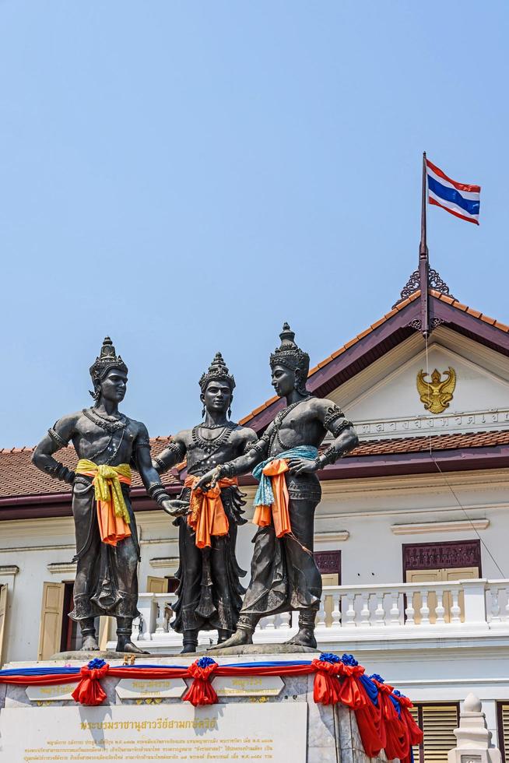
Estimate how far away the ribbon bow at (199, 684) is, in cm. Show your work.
Edge pixels: (201, 657), (201, 706)
Physical size ~ 35.2 cm
Size in pixels = 706 - 657 = 49 px
Focal length ~ 1240 px
Distance from the camera = focal length * physical size / size in pixels = 1240 * 35.2 / 49 = 890.8 cm
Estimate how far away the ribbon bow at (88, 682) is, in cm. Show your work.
Edge pixels: (96, 657), (96, 706)
Physical size ~ 35.7 cm
Size in pixels = 706 - 657 = 49 px
Distance from the camera = focal length * physical size / size in pixels = 1240 * 35.7 / 49 = 903.4 cm
